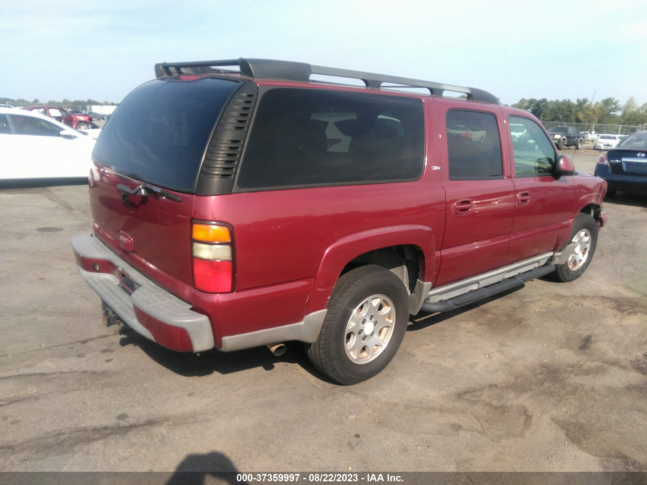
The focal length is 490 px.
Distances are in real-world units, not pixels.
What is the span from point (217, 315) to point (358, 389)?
129 centimetres

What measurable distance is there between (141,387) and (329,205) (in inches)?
69.0

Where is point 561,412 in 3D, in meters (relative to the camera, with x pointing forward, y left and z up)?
(3.24, -1.57, -1.12)

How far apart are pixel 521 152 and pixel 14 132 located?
1003 cm

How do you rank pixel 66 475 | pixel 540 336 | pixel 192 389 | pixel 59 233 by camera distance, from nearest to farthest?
pixel 66 475
pixel 192 389
pixel 540 336
pixel 59 233

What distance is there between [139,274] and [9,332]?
5.26ft

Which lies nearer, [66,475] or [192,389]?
[66,475]

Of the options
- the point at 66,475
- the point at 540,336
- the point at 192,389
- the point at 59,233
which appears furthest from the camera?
the point at 59,233

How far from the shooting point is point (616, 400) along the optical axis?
340cm

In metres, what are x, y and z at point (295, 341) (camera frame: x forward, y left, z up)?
(3.83, 0.22, -0.78)

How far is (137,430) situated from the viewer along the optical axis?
2824 mm

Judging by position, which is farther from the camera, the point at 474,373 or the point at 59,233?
the point at 59,233

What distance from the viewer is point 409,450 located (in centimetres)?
279

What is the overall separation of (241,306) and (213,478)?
0.88 m

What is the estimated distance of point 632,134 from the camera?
11.1 metres

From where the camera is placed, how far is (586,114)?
6769 cm

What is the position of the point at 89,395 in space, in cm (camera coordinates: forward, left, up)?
(313, 150, -98)

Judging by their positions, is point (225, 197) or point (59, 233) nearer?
point (225, 197)

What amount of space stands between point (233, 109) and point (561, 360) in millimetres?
3194

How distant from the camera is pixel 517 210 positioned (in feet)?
14.2

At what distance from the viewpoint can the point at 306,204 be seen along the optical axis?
277 cm

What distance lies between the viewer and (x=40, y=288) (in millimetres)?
4824

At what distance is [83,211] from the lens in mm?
8258
